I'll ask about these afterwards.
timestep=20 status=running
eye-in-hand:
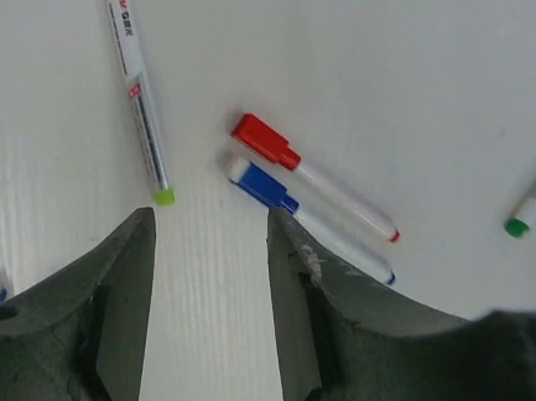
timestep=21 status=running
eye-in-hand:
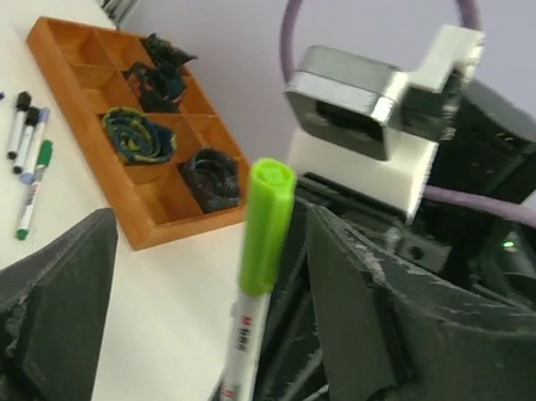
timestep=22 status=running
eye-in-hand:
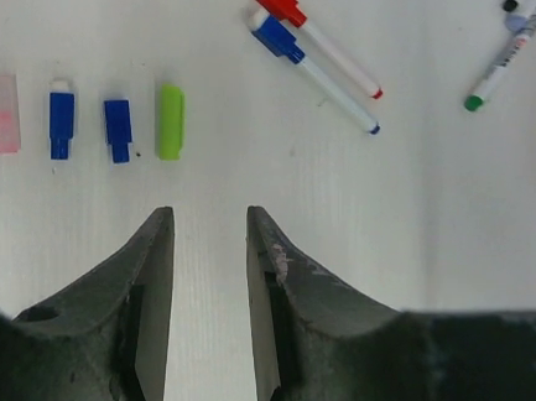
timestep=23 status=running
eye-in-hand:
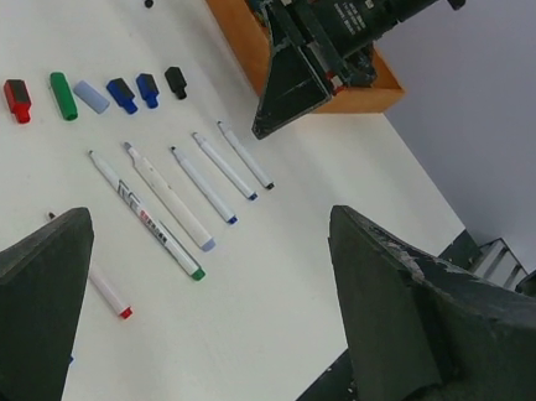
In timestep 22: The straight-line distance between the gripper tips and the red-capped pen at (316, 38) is 18.8 cm.
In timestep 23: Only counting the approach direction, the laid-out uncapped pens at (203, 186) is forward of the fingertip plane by 16.9 cm.
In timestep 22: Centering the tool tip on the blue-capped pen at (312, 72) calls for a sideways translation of 6.3 cm to the right.
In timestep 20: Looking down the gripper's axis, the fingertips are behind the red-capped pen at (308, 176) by 6.2 cm.
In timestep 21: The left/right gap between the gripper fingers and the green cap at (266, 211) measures 1.6 cm to the right.
